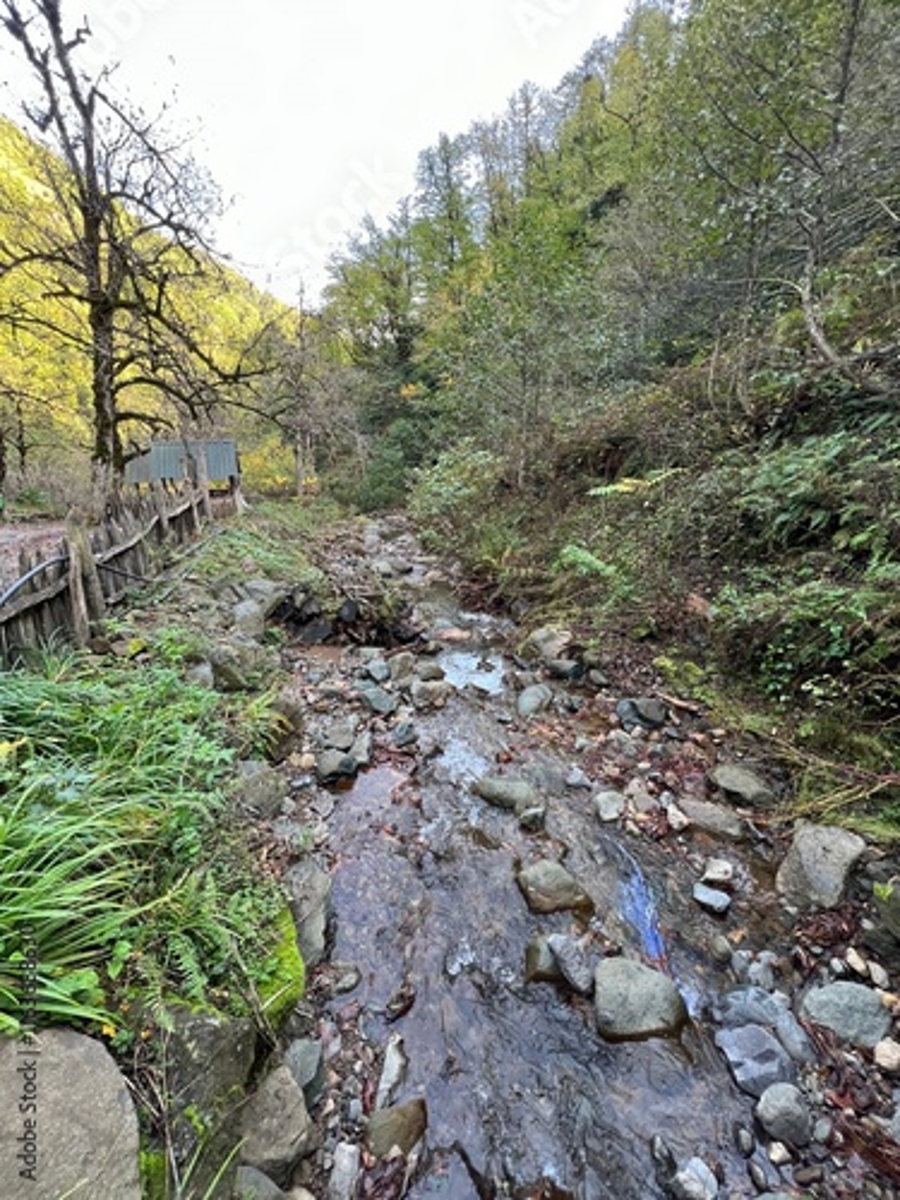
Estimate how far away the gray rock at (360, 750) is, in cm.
389.8
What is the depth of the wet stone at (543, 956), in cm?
233.8
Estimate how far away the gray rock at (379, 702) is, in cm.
453.1
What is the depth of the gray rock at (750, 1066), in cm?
191.1
